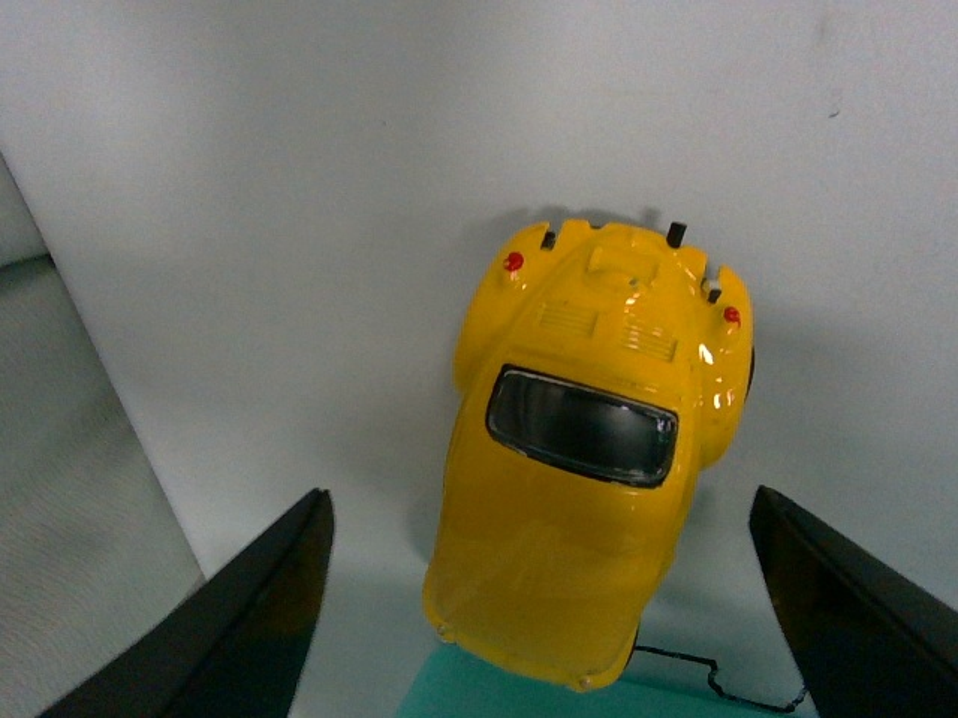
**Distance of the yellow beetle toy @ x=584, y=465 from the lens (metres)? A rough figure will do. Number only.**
0.08

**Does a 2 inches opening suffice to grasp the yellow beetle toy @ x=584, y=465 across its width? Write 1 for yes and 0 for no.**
1

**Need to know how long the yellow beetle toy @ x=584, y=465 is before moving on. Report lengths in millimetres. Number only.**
81

